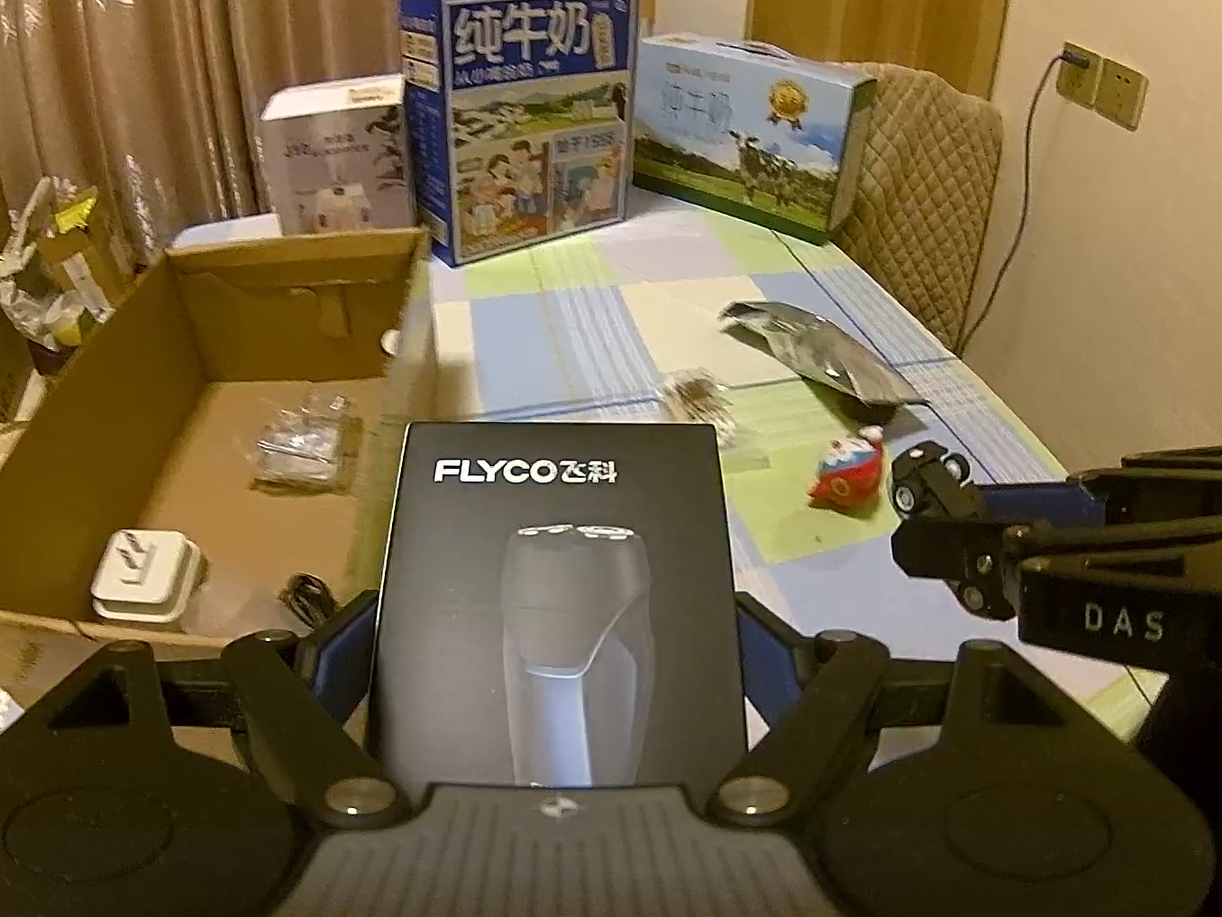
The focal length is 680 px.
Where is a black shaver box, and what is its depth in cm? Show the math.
Pixel: (558, 615)
Edge pixels: (379, 609), (734, 616)
Apparent span = sqrt((734 - 379)^2 + (616 - 609)^2) = 355 px
Actual span ≈ 6.8 cm
Distance = focal length * actual span / apparent span = 680 * 6.8 / 355 = 13.0 cm
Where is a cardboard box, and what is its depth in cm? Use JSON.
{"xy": [518, 77], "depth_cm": 56.6}
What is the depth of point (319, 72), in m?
1.338
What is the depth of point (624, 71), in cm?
62.4
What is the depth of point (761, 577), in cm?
38.8
